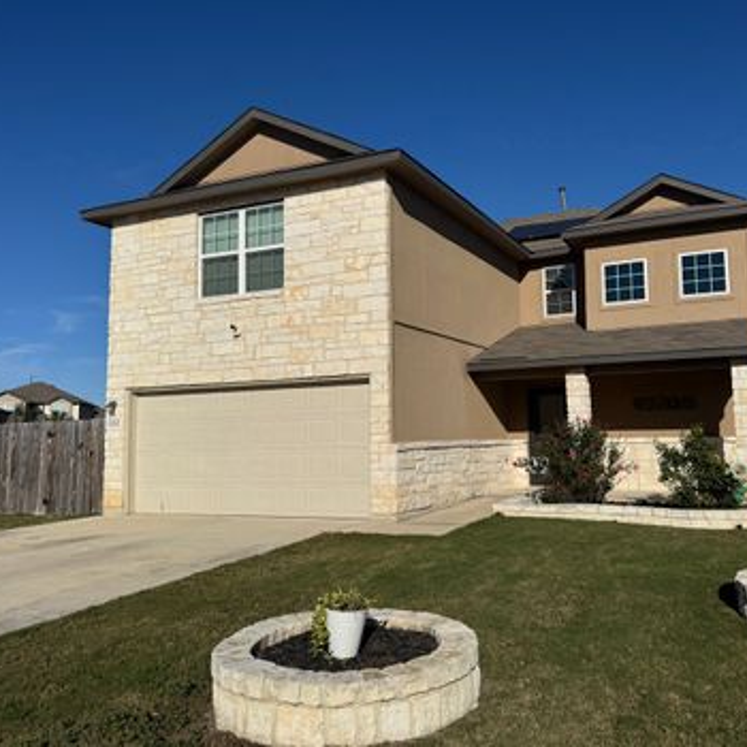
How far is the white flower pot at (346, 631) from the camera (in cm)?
448.0
